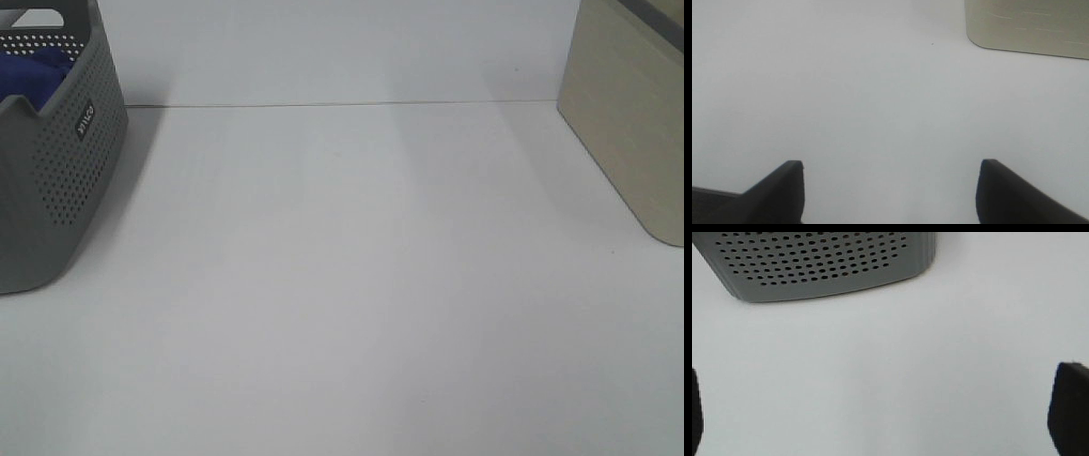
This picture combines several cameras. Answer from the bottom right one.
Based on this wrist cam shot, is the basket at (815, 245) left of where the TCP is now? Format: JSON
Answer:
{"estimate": true}
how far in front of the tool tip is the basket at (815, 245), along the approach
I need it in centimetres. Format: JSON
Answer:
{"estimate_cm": 27.9}
